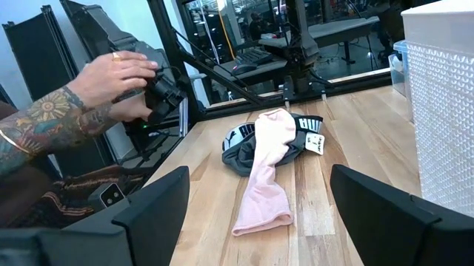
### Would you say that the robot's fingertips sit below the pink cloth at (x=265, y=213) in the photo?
No.

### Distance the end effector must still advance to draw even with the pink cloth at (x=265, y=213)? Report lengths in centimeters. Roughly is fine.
Approx. 17 cm.

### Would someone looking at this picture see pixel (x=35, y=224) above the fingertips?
No.

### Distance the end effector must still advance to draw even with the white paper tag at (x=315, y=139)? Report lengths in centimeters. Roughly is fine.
Approx. 33 cm.

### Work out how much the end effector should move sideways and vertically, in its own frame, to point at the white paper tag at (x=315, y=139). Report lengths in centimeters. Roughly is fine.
Move 13 cm right and 11 cm down.

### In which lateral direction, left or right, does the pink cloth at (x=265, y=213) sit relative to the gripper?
Right, no doubt.

